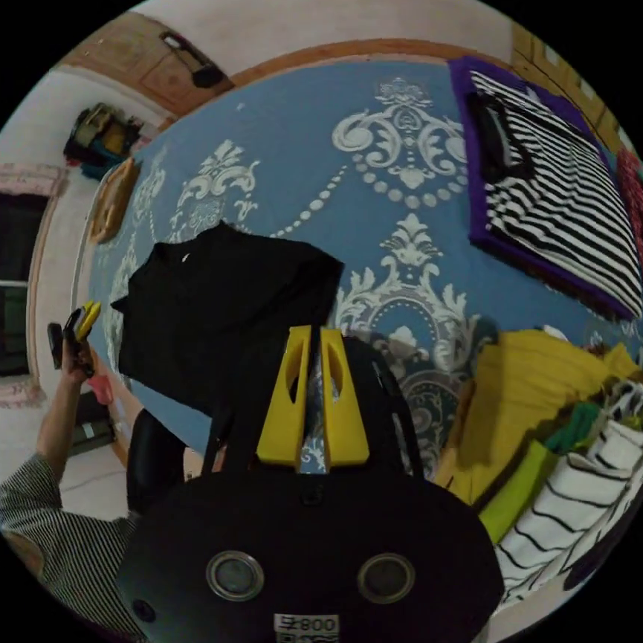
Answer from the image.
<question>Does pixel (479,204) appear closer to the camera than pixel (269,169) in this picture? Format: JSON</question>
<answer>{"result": true}</answer>
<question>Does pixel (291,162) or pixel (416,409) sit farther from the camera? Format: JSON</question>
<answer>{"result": "pixel (291,162)"}</answer>
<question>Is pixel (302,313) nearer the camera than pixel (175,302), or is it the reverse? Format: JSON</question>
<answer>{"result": "pixel (302,313)"}</answer>
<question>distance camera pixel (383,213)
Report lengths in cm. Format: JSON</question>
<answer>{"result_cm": 24.6}</answer>
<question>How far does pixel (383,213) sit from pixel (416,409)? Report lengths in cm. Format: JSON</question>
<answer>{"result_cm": 24.9}</answer>
